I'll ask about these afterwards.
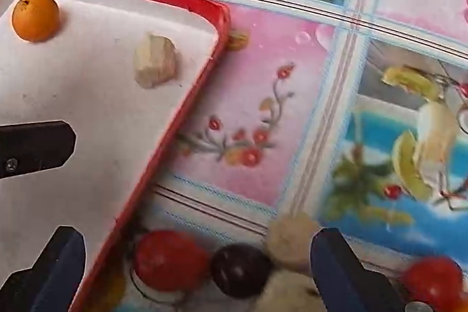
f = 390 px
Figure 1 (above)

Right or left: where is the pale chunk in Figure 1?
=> left
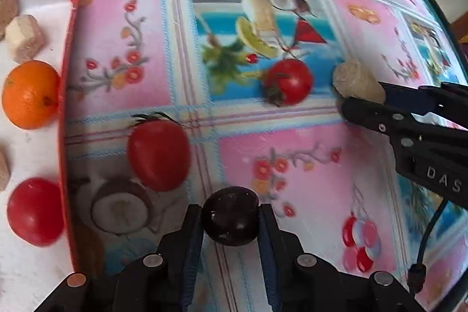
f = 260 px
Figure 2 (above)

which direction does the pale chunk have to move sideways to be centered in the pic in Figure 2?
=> left
